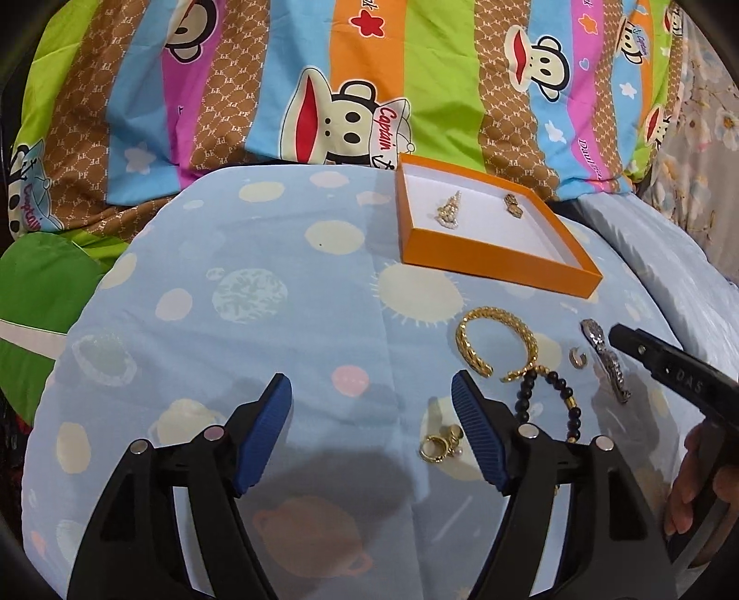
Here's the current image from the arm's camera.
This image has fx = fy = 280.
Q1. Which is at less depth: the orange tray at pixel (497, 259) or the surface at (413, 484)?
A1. surface at (413, 484)

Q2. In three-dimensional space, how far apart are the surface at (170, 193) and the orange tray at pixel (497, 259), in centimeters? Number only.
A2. 49.0

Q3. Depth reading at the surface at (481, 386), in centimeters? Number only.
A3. 15.2

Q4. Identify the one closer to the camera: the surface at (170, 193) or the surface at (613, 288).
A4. surface at (613, 288)

